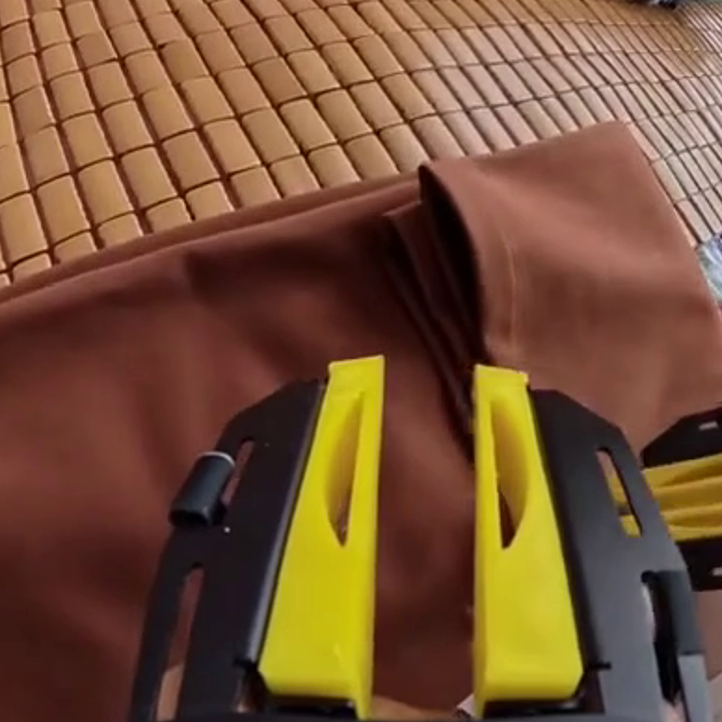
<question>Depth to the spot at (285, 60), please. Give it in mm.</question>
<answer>262 millimeters</answer>
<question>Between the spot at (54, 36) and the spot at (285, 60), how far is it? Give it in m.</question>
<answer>0.136 meters</answer>
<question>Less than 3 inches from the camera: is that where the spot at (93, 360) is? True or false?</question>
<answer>false</answer>
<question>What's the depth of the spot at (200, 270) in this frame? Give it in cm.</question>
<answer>19.8 centimeters</answer>
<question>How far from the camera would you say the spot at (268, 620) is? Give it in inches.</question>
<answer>2.7 inches</answer>
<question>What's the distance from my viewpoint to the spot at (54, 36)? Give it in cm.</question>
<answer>23.7 centimeters</answer>
